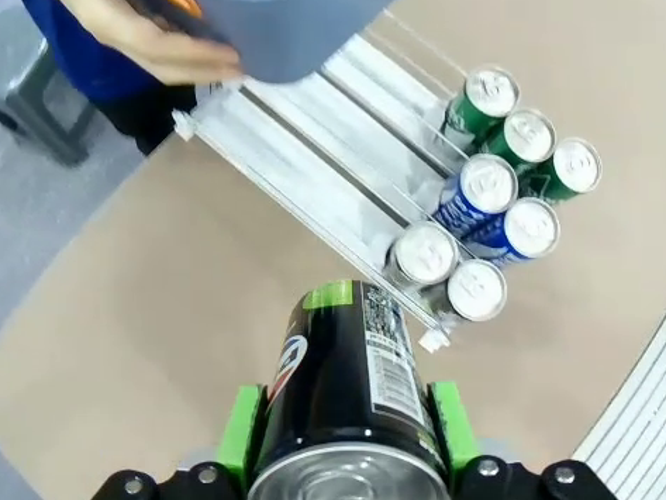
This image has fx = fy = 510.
In the comparison between the point at (617, 373) and the can at (351, 402), the closer to the camera is the can at (351, 402).
The estimated depth of the point at (256, 328) from the camera is fifty-three centimetres.
The point at (31, 417) is at a depth of fifty centimetres.
Looking at the point at (13, 457) and the point at (356, 409), the camera sits closer to the point at (356, 409).
The z-distance from the camera to the point at (393, 192) is fifty-five centimetres.
The photo places the point at (562, 172) at a depth of forty-two centimetres.
